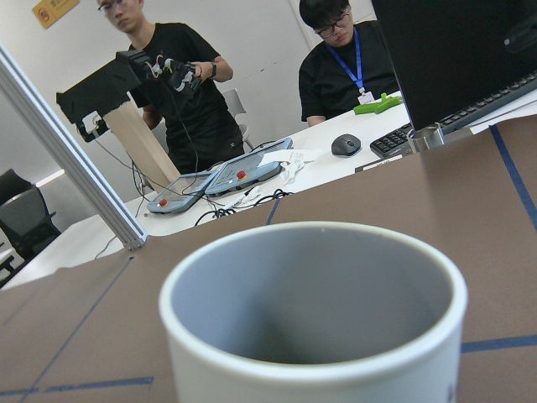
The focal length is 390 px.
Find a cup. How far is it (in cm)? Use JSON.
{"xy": [314, 311], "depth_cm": 15.0}
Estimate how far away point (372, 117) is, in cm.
120.4
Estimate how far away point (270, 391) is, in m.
0.082
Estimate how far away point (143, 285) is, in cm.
78.6
